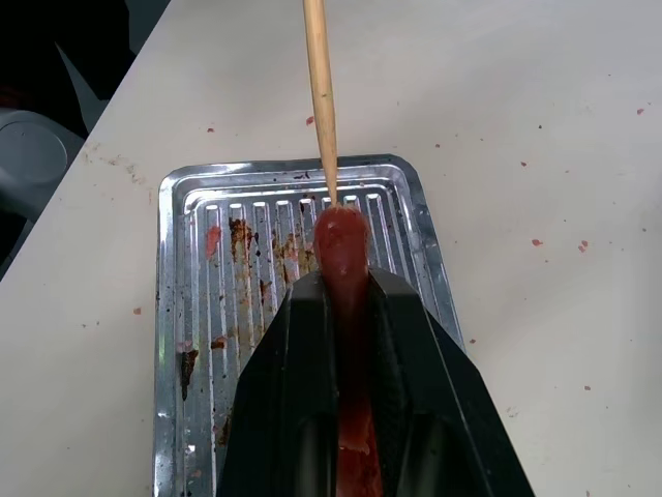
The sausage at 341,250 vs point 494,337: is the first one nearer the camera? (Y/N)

Y.

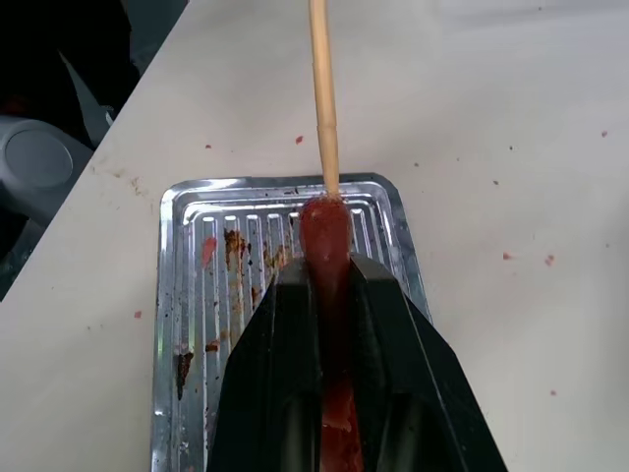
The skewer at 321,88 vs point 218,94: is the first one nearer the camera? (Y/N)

Y.

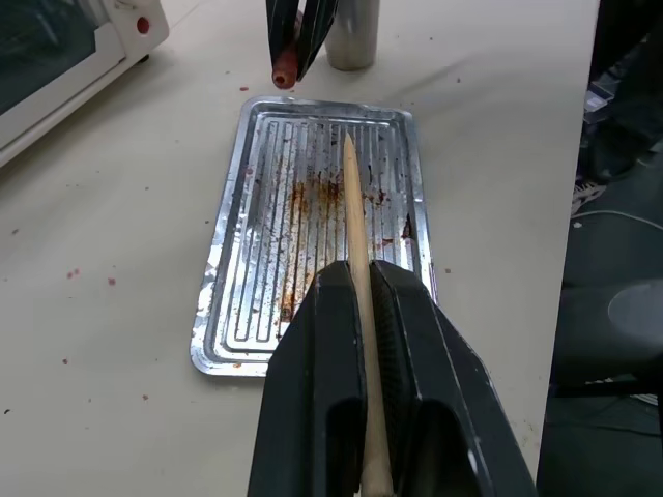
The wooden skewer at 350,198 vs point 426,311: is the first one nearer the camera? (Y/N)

N.

